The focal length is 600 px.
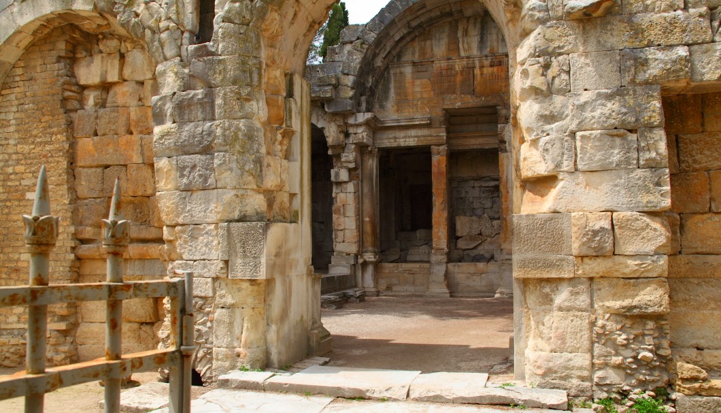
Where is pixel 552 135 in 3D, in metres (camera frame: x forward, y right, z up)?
(4.79, 1.54, 0.57)

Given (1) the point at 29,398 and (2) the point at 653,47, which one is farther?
(2) the point at 653,47

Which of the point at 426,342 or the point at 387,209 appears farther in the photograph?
the point at 387,209

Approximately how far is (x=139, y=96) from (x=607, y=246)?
18.4 ft

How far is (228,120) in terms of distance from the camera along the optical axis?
574 cm

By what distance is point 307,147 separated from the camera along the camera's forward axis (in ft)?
22.6

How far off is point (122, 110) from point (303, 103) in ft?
7.72

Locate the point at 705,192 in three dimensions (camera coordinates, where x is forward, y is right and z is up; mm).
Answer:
(4945, 2845, 112)

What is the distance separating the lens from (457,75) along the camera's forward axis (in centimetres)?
1443

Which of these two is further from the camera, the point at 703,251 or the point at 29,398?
the point at 703,251

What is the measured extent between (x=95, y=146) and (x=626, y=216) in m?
6.14

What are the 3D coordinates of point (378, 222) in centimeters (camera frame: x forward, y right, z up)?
(1496, 45, -39)

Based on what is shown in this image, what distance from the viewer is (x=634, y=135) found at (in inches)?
182

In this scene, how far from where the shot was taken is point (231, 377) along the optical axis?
5461mm

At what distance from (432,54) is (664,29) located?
33.5ft

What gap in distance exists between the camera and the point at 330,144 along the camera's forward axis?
14.4m

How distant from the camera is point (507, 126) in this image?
13.5 metres

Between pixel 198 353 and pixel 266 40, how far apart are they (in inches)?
125

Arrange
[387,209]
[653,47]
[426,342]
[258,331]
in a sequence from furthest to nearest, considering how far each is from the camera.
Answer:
1. [387,209]
2. [426,342]
3. [258,331]
4. [653,47]

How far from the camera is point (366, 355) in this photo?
280 inches

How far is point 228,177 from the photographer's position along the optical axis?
5.71 meters

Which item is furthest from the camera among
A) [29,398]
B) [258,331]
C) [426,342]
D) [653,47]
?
[426,342]

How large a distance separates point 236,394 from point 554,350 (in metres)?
2.71
